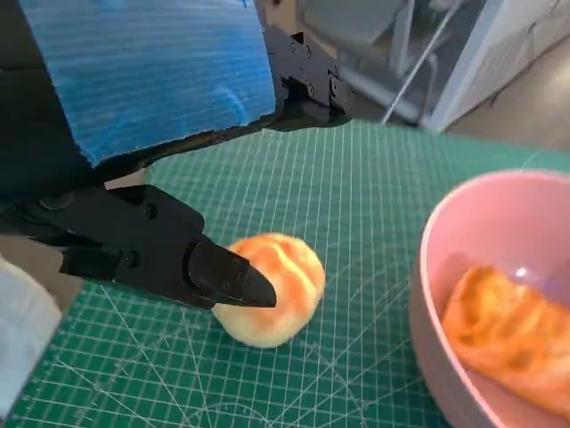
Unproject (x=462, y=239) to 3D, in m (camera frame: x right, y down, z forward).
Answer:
(0.123, 0.016, 0.238)

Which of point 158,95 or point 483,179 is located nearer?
point 158,95

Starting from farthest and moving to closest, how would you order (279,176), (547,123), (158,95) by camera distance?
(547,123) → (279,176) → (158,95)

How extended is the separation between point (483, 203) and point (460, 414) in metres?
0.134

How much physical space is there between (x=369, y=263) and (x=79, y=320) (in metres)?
0.217

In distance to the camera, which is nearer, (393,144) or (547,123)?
(393,144)

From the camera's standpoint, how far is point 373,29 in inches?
42.91

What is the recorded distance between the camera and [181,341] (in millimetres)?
232

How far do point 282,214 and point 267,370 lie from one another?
5.21 inches

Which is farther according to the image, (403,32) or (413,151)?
(403,32)

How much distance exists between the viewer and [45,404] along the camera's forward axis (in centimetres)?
20.0

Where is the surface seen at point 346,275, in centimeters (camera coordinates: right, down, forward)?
(5.0, 4.7, 27.8)

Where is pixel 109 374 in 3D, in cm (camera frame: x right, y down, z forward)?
(-10.8, 9.8, 21.4)

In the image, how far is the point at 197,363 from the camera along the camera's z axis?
22.4cm

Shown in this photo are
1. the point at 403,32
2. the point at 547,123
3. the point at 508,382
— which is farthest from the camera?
the point at 547,123

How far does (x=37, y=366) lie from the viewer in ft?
0.696

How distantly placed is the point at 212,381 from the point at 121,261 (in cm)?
17.0

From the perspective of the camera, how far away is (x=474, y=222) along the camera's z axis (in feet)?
0.774

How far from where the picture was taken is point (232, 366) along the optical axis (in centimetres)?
22.5

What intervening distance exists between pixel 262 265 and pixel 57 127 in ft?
0.551

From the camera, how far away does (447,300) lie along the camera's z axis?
0.734 feet

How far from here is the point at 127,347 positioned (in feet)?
0.740

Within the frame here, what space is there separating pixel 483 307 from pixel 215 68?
0.666 ft
